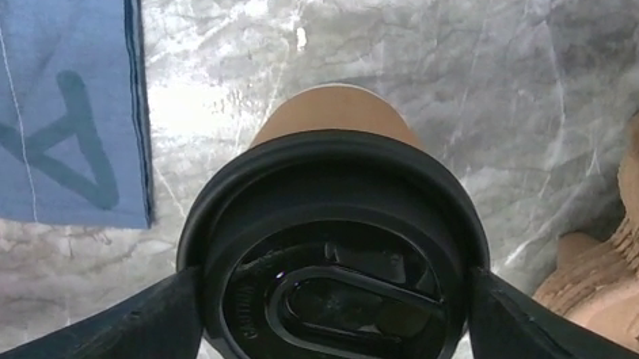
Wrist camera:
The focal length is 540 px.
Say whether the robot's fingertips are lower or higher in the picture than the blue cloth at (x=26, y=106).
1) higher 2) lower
2
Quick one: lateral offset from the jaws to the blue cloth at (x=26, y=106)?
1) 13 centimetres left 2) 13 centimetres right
1
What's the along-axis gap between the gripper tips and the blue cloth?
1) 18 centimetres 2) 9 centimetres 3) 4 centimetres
2
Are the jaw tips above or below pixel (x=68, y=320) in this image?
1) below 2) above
2
